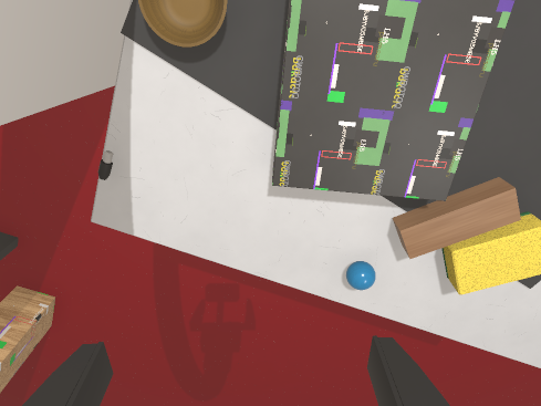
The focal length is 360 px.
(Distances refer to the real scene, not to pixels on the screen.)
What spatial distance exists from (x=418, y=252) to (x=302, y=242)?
0.490ft

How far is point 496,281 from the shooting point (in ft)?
1.53

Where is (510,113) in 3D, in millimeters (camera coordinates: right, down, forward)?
(273, -101, 416)

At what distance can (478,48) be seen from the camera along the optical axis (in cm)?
34.6

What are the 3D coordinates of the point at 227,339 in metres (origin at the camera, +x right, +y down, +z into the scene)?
(-0.195, 0.617, 1.618)

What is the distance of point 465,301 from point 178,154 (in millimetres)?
461

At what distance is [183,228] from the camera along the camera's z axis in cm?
49.0

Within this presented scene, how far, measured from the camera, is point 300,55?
0.35m

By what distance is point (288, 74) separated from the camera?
35.9 cm

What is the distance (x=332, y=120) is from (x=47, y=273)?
152.1 centimetres

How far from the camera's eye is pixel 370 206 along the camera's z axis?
0.47m

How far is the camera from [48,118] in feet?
3.97

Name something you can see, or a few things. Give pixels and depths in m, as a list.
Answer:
- box [387,68]: 0.355 m
- block [458,217]: 0.434 m
- ball [361,276]: 0.474 m
- plug [105,165]: 0.439 m
- sponge [499,256]: 0.450 m

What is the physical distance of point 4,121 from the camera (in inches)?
25.63
